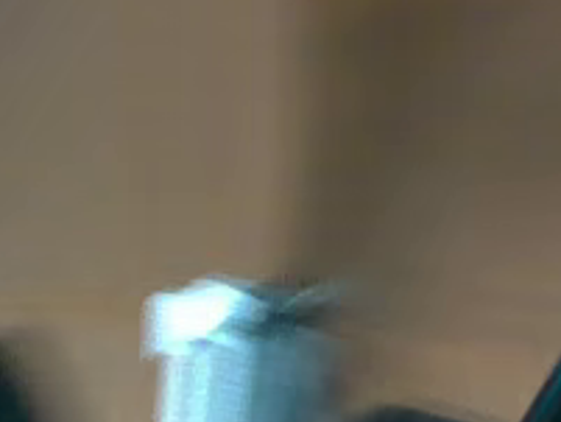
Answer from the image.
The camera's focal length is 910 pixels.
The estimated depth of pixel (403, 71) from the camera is 83.7 cm.
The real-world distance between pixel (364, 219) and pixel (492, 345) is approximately 25.7 cm.
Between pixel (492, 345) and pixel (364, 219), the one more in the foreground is pixel (492, 345).
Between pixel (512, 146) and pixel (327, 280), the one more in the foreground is pixel (512, 146).
